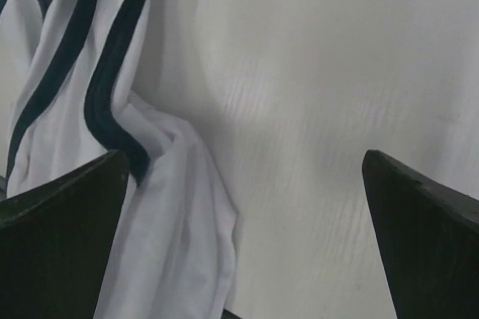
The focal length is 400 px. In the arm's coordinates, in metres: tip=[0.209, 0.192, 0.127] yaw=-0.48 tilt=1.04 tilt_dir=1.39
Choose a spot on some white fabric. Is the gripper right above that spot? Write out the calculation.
White fabric: pixel (164, 221)
Spot straight below the gripper: (327, 153)
Offset right in the image ≈ -0.083 m
Offset up in the image ≈ -0.039 m
Image right, in the arm's axes = (cos(yaw), sin(yaw)) = (cos(-0.48), sin(-0.48)) = (0.887, -0.462)
Image up, in the arm's axes = (-sin(yaw), cos(yaw)) = (0.462, 0.887)
Move = offset right × image right + offset up × image up = -0.083 × (0.887, -0.462) + (-0.039) × (0.462, 0.887) = (-0.092, 0.004) m
Goal = tip + move = (0.209, 0.192) + (-0.092, 0.004) = (0.117, 0.196) m
Length of the move = √((-0.092)² + 0.004²) = 0.092 m
Lined up (within 0.02 m)? 0.092 ≥ 0.02, so no
